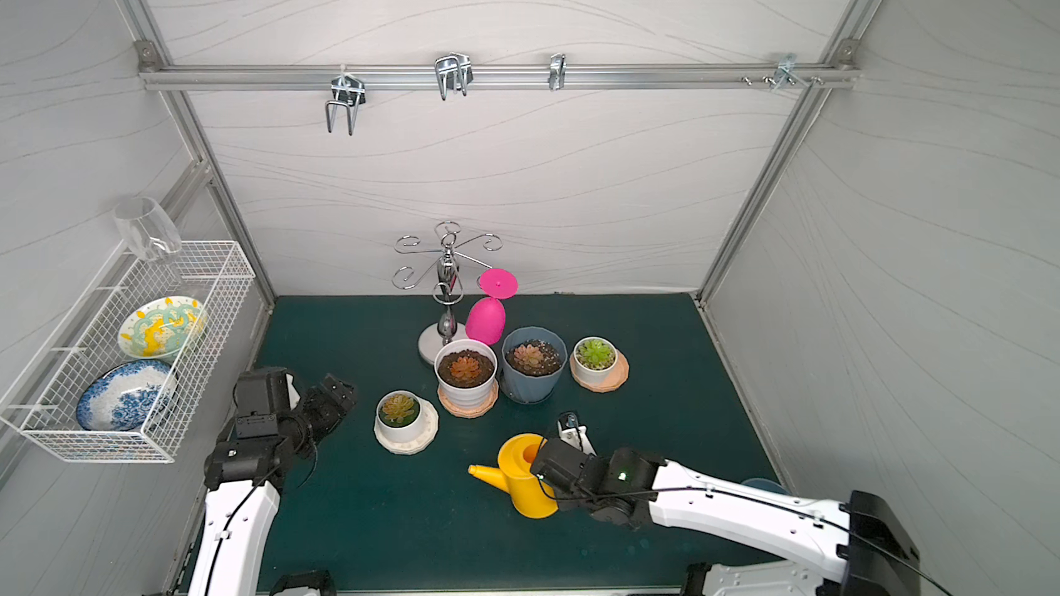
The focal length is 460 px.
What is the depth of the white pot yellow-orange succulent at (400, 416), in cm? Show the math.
Edges: (376, 416), (424, 416)
Real span ≈ 9.8 cm
Apparent span = 424 − 376 = 48 px
Distance from the camera = focal length × real span / apparent span = 460 × 9.8 / 48 = 93.9 cm
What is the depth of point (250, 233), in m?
1.102
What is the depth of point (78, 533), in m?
0.643
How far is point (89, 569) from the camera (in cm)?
67.3
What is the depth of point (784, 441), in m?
0.985
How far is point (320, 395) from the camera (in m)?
0.682
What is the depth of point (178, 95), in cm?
84.8
